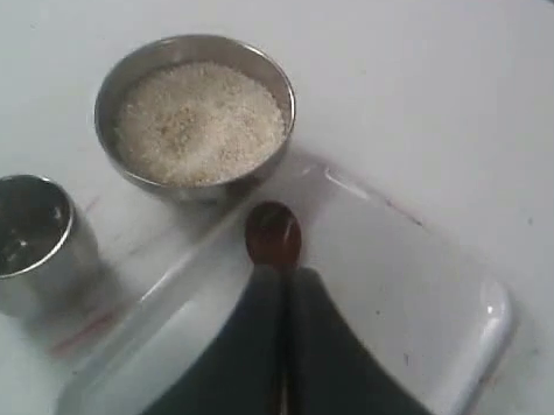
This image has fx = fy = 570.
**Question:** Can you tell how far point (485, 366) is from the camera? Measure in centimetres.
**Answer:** About 38.6 cm.

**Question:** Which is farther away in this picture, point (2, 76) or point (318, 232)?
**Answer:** Point (2, 76).

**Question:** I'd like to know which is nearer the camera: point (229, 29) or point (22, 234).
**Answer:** Point (22, 234) is nearer.

